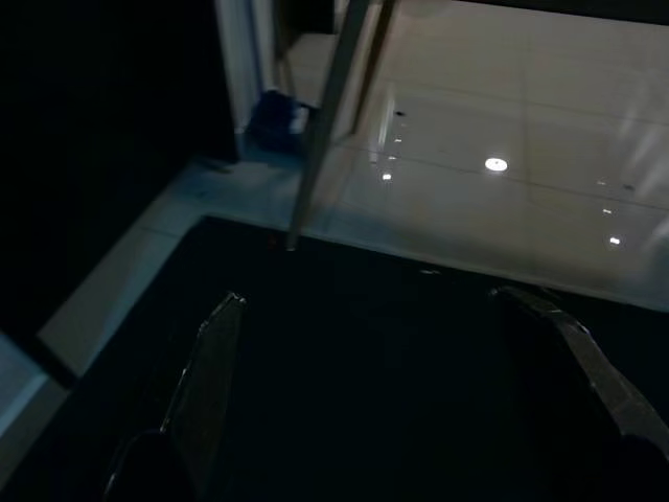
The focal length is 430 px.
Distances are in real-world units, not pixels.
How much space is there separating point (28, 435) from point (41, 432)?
2.3cm

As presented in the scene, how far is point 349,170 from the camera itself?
134.5 centimetres

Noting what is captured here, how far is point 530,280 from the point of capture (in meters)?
1.072

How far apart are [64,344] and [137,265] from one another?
9.32 inches

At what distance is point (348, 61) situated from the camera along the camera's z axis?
79.5 cm

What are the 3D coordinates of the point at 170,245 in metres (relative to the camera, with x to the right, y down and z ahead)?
(-0.439, -0.018, 1.106)

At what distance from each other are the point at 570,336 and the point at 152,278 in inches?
42.32

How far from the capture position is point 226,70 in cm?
114.4

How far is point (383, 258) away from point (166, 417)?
1.040 m

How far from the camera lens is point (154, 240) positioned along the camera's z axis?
1.115 meters

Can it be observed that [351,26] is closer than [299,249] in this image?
Yes

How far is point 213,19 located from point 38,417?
93.9 centimetres

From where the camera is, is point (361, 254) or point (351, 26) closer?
point (351, 26)

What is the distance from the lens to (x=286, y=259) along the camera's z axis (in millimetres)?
1087

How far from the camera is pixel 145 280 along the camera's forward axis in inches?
40.47

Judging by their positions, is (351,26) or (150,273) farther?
(150,273)

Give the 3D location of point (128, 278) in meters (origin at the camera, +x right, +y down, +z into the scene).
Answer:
(-0.513, 0.064, 1.031)

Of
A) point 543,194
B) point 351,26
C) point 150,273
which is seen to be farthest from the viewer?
point 543,194

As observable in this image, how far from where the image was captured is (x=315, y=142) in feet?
2.963

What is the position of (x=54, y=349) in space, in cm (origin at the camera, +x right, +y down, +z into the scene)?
(-60.9, 20.7, 90.8)

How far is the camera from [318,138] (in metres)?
0.896

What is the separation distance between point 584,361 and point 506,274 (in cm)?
107.2

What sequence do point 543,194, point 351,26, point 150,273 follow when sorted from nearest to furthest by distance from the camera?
point 351,26 → point 150,273 → point 543,194
